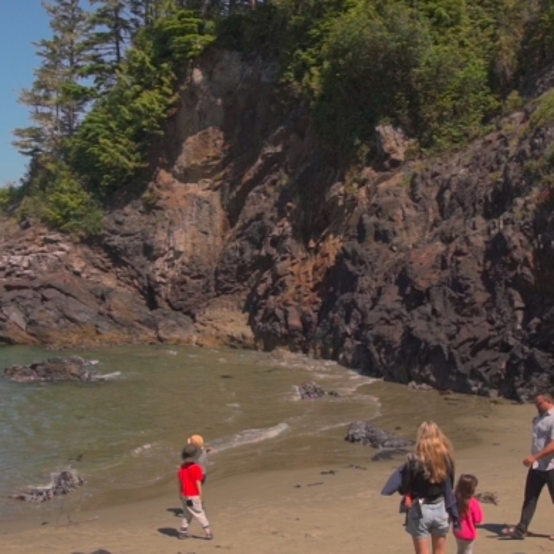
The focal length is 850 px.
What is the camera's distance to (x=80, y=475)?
1312cm

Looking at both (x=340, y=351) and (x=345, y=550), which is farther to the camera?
(x=340, y=351)

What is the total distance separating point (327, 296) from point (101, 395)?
850 cm

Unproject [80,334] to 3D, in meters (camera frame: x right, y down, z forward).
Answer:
(-6.94, 2.02, 29.92)

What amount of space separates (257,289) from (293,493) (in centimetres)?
1807

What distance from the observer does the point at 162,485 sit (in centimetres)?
1272

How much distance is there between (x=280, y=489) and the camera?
11855 mm

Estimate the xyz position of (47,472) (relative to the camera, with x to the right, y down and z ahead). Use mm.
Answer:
(-3640, 3096, 13513)

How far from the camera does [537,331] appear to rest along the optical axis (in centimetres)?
1813

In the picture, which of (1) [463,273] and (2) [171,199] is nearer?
(1) [463,273]

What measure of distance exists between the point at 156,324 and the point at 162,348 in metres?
2.21

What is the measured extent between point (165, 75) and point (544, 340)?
21.3m

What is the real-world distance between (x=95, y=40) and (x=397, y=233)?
21879mm

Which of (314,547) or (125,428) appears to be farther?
(125,428)

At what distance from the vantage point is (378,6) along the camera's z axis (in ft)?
93.3

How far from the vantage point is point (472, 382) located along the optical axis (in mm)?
18651

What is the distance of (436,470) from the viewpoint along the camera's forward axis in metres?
6.60

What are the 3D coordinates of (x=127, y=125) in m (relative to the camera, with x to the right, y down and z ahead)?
(-6.21, -6.26, 34.95)

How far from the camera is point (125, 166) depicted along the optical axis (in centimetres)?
3449

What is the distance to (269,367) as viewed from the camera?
2372 cm

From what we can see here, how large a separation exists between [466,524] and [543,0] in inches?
837

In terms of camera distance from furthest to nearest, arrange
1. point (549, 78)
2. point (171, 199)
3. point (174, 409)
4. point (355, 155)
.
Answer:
point (171, 199), point (355, 155), point (549, 78), point (174, 409)

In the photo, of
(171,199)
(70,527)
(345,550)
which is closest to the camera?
(345,550)
